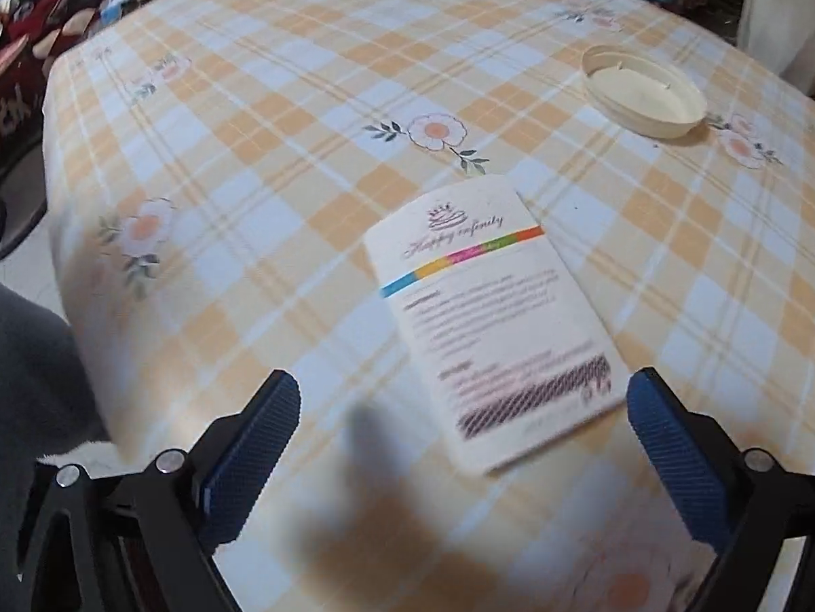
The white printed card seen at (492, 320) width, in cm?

Best guess: 6.8 centimetres.

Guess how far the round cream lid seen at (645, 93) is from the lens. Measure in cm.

It's 25.5 centimetres away.

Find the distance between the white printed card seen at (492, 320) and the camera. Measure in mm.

Somewhere near 144 millimetres.

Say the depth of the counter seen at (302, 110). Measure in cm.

That's 22.0 centimetres.

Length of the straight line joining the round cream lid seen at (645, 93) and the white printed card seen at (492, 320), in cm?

I get 21.0 centimetres.

